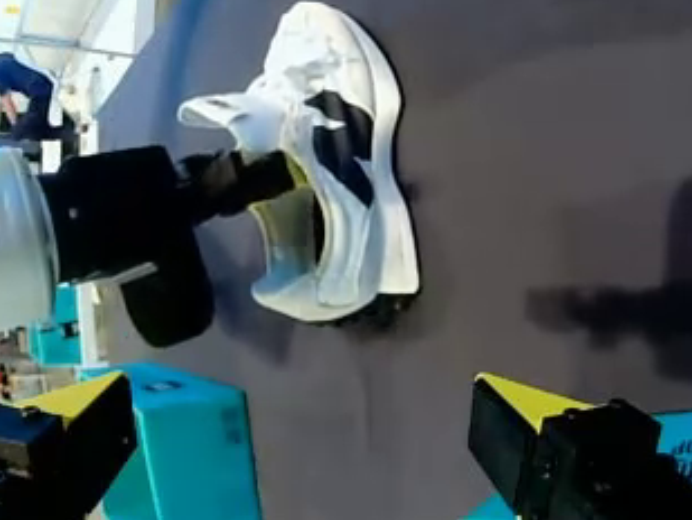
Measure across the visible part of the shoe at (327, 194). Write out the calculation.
Physical size ≈ 21.3 cm
Endpoints: (268, 52), (372, 300)
Size in the image = sqrt((372 - 268)^2 + (300 - 52)^2) = 269 px
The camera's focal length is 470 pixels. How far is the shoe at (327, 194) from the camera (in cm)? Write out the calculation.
Distance = focal length * physical size / size in the image = 470 * 21.3 / 269 = 37.2 cm
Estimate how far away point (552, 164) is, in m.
0.281
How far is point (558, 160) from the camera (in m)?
0.278
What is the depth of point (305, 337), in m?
0.472
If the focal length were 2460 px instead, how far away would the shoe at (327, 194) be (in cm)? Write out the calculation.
Distance = focal length * physical size / size in the image = 2460 * 21.3 / 269 = 194.8 cm
